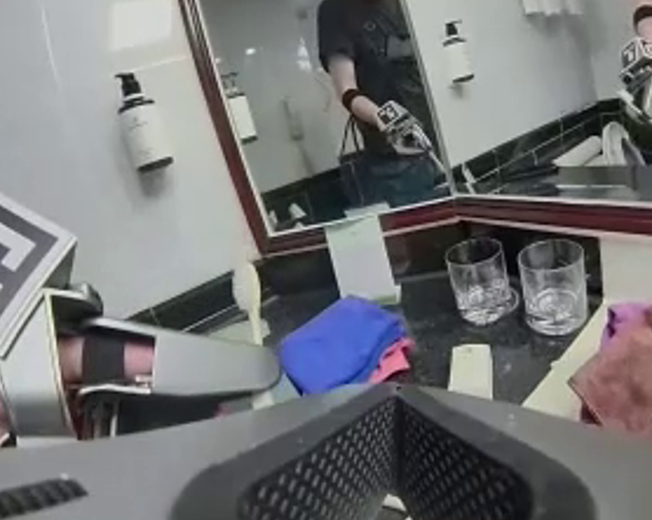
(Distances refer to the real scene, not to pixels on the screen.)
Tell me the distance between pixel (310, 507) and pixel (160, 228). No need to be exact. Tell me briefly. I get 623 mm.
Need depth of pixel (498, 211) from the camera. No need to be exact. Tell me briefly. Roughly 455 mm.
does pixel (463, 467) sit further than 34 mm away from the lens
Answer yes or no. yes
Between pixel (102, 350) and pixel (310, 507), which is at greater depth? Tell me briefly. My answer is pixel (102, 350).
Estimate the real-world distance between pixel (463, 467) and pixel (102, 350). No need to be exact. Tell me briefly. They're about 163 mm apart.
